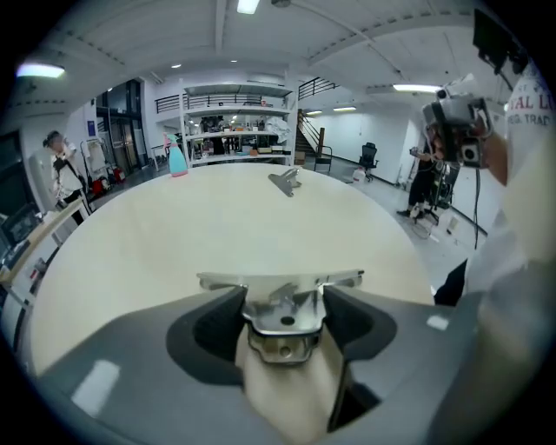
1. Estimate the distance from the camera to the small clip at (284, 181).
370mm
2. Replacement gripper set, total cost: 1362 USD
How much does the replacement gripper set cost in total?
1362 USD
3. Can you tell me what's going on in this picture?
A gripper holds a metal clip over a pale round-edged table in a bright workshop-like room, with shelves and several people around it.
4. Taking the surface at (193, 300) as the reference, how far behind it is the surface at (179, 177) in depth?
419mm
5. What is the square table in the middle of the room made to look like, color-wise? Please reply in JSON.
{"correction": "the table has a rounded edge, it is not square", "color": "pale cream"}
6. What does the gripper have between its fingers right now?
A metal clip
